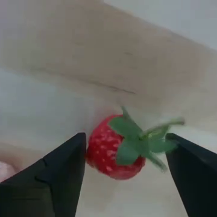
### How far does the green leafy cap at (129,149) sit from the gripper fingertips, in m?
0.019 m

